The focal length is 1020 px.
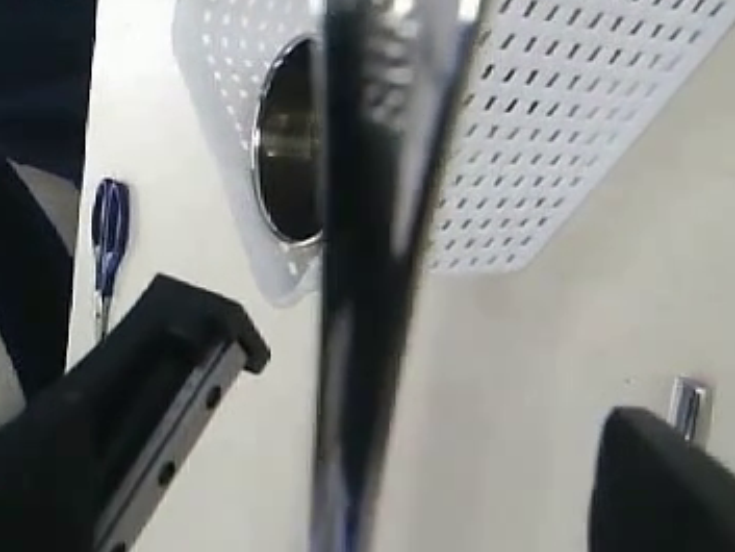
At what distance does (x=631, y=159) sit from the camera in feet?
1.035

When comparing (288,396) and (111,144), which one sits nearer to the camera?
(288,396)

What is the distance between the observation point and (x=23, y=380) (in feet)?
3.656

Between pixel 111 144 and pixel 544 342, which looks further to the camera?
pixel 111 144

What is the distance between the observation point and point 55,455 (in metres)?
0.102

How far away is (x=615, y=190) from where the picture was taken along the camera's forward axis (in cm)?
32.1

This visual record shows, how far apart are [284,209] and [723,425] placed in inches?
5.65

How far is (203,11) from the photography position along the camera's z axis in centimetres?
37.9

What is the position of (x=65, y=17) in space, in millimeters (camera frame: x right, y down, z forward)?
(-308, -264, 1026)

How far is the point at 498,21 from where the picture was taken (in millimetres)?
249

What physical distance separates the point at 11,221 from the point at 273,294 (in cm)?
81.3

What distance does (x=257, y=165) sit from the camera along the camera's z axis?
0.339m

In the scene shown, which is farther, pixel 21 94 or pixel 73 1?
pixel 73 1

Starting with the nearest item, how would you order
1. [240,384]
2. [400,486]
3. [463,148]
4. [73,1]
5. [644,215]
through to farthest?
[463,148] → [644,215] → [400,486] → [240,384] → [73,1]

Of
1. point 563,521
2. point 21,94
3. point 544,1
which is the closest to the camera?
point 544,1

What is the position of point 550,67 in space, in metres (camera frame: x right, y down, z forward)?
(0.048, -0.055, 0.271)

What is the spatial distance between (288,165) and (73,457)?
0.232m

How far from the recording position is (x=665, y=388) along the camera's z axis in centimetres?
30.4

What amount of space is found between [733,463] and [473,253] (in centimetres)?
9.7

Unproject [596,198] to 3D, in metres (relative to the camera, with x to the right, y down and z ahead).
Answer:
(0.072, -0.024, 0.327)

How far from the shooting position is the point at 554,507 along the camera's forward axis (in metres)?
0.341

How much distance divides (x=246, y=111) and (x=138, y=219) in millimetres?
320

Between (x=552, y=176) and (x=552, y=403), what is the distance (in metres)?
0.077
